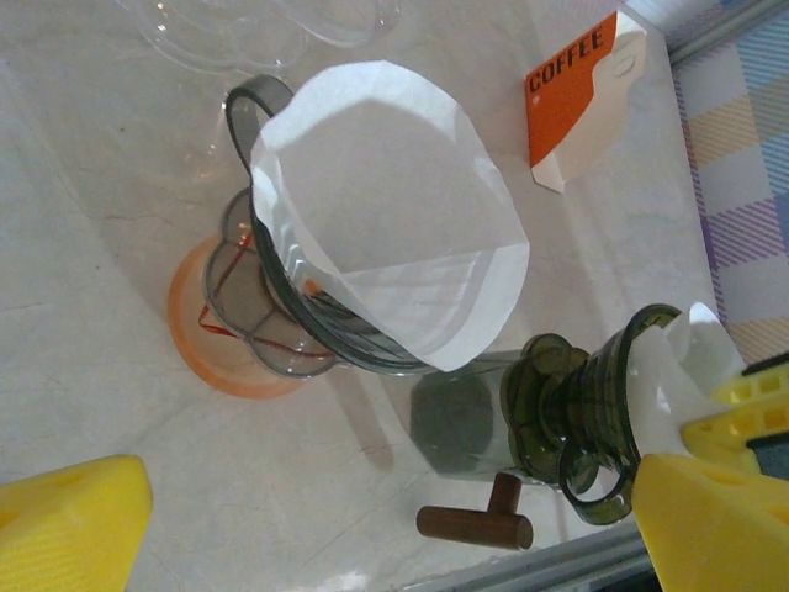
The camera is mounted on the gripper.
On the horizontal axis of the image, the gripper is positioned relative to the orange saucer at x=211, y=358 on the right.
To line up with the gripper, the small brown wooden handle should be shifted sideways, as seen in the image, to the left.
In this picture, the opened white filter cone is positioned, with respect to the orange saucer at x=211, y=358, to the right.
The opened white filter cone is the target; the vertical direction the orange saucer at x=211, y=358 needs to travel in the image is up.
